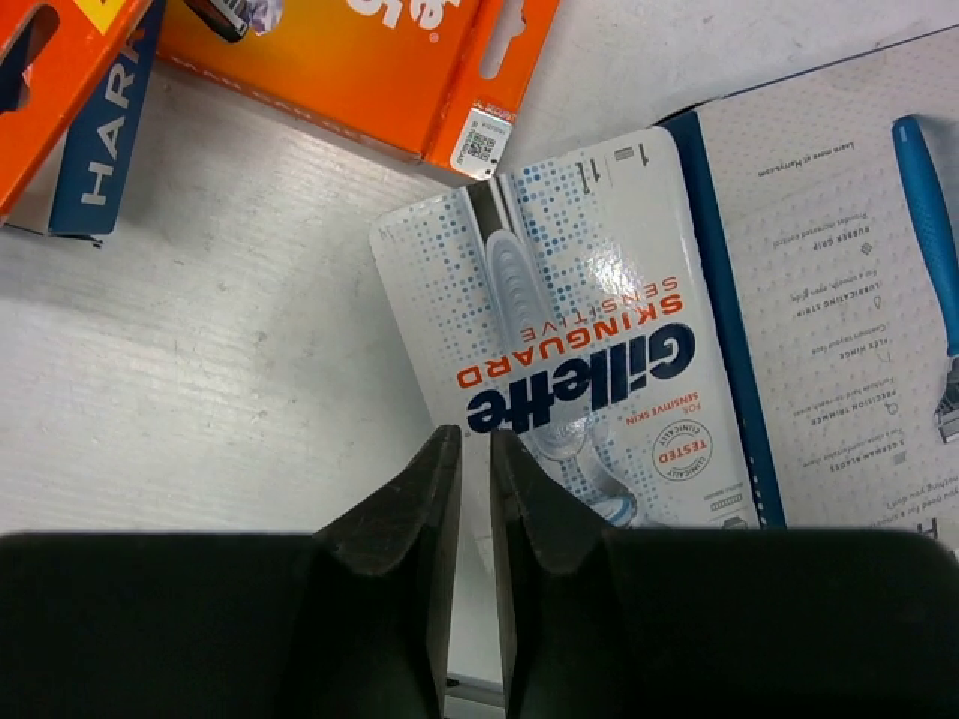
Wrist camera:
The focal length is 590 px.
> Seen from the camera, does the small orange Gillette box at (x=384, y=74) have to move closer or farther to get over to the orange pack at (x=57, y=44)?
Closer
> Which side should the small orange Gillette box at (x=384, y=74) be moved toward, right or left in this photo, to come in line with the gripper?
Right
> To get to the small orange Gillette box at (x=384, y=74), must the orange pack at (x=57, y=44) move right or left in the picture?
Right
